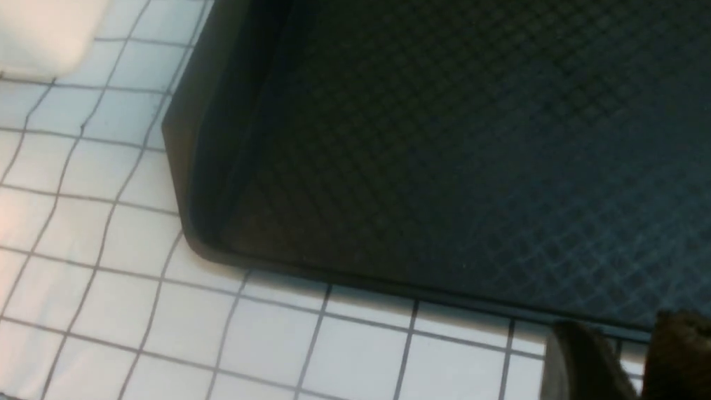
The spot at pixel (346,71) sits 400 mm from the camera.
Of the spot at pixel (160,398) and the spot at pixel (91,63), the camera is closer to the spot at pixel (160,398).
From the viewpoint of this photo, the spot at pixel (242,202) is 381 mm away.
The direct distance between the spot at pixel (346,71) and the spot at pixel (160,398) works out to 218 mm.
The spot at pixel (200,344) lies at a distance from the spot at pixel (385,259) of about 111 mm.
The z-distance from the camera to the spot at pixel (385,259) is 341 mm.
